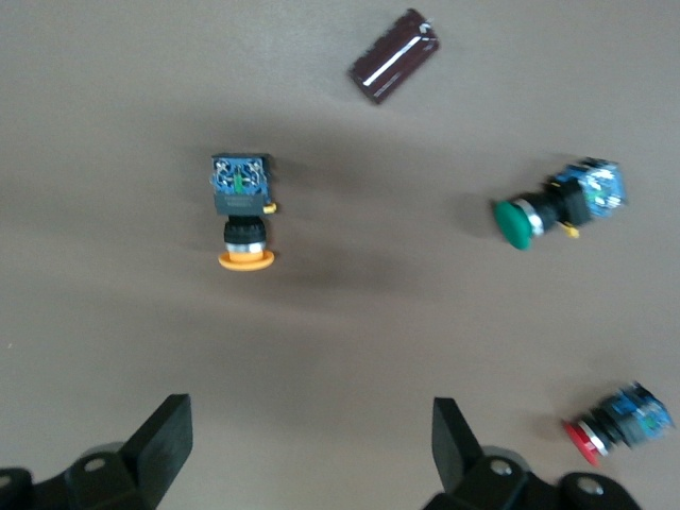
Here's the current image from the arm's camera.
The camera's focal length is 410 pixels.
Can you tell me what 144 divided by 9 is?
144 divided by 9 is 16.
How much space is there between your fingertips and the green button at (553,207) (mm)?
216 millimeters
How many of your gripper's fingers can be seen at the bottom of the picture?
Two of your gripper's fingers can be seen.
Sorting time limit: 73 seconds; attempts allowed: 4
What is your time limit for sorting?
73 seconds
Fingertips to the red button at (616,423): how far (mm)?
324 millimeters
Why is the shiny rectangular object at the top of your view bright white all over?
It isn't; it's dark brownish-red.
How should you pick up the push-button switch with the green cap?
Grip its body gently, without pressing the cap.
